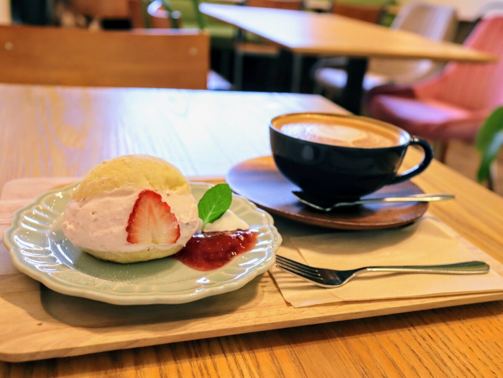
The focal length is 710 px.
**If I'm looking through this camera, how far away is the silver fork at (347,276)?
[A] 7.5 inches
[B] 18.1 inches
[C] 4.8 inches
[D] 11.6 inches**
B

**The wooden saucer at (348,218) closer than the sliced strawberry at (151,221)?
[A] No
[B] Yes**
A

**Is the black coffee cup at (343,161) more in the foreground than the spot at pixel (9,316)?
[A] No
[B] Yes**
A

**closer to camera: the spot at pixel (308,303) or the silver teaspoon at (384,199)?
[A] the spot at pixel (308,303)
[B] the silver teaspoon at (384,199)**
A

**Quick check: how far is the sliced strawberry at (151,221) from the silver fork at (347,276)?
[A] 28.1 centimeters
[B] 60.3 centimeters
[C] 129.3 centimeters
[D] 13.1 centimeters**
D

